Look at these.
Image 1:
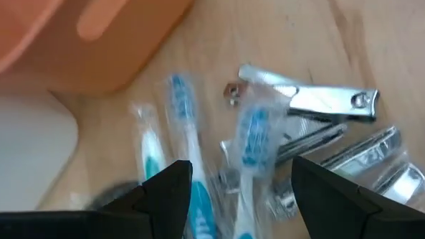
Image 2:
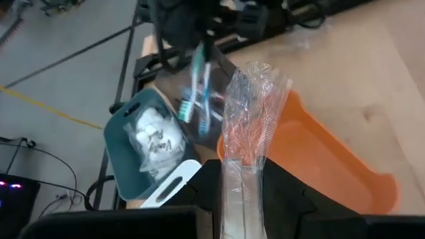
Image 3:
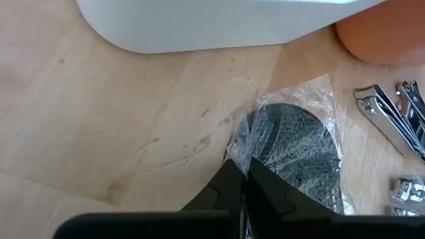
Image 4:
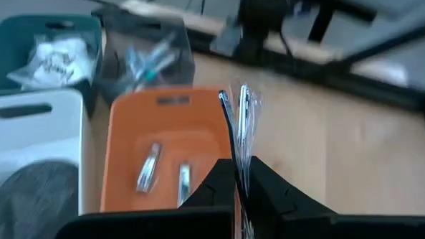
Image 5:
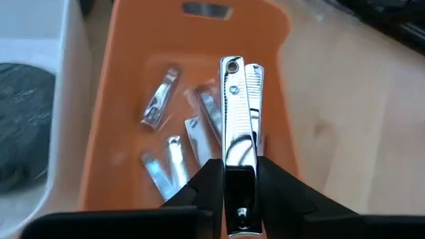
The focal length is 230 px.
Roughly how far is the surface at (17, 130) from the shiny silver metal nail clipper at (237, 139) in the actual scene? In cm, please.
15.9 cm
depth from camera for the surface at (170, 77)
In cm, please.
23.6 cm
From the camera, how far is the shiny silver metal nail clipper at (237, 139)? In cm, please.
9.7 cm
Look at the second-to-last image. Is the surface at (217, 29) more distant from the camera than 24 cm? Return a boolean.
true
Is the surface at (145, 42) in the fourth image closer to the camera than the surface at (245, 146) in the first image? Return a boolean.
false
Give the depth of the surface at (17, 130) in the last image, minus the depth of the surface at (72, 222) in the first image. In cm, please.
12.6 cm
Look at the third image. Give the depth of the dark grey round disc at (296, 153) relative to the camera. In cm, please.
12.3 cm
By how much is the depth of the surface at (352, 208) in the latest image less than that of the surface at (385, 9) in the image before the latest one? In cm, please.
39.0 cm
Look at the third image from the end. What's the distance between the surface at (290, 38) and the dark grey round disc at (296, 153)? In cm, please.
6.2 cm
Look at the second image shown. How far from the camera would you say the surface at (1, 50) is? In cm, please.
431.9 cm
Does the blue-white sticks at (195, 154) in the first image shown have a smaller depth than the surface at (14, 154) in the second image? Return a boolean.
true
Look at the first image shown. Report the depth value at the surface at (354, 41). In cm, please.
12.9 cm
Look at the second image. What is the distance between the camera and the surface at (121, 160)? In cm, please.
44.9 cm
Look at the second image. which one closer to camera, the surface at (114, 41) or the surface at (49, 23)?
the surface at (114, 41)
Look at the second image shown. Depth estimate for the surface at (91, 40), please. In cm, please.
285.2 cm
